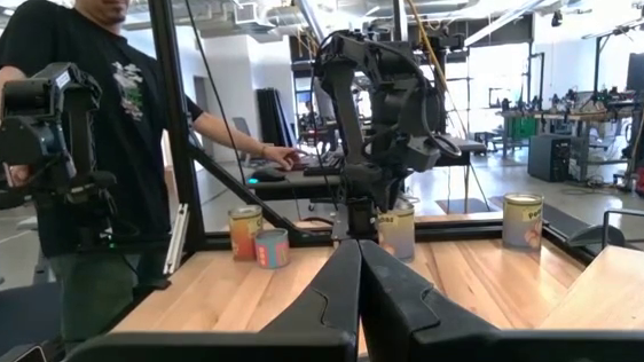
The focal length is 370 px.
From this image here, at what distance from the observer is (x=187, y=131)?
0.76 meters

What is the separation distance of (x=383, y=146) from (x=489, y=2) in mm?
5475

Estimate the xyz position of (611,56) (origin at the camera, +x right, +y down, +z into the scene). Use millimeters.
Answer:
(3709, -1592, 4749)

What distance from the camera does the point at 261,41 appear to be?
5.20m

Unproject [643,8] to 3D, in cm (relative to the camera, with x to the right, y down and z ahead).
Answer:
(399.5, -214.1, 462.6)

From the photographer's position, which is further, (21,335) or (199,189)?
(21,335)

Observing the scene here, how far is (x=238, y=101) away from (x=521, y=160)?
427.5 cm

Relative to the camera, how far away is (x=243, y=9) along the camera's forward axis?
16.169 feet

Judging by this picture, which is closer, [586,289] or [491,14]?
[586,289]

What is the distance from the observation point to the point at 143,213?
2.964ft

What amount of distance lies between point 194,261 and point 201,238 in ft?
0.24

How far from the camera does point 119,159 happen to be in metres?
0.86

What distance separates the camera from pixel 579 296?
0.25 m

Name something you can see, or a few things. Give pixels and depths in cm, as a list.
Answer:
- person (132, 102): 87.1 cm

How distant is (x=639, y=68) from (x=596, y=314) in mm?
4850

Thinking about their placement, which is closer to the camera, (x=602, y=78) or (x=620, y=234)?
(x=620, y=234)

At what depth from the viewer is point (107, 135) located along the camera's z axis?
83.3 centimetres

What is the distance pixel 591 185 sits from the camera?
4295 millimetres
